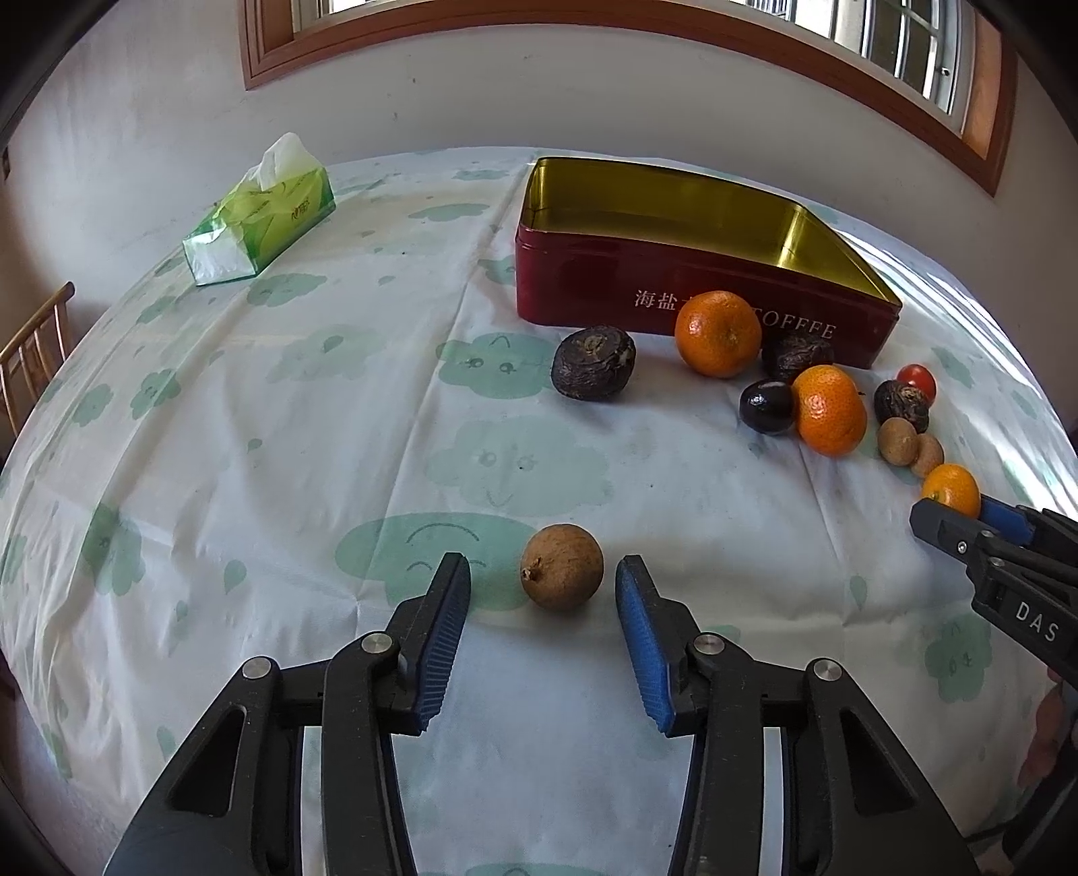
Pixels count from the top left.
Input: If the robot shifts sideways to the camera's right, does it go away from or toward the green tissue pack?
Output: Away from.
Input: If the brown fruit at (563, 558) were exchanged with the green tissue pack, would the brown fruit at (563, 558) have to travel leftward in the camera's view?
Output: Yes.
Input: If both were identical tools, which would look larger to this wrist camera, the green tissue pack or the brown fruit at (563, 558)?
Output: The brown fruit.
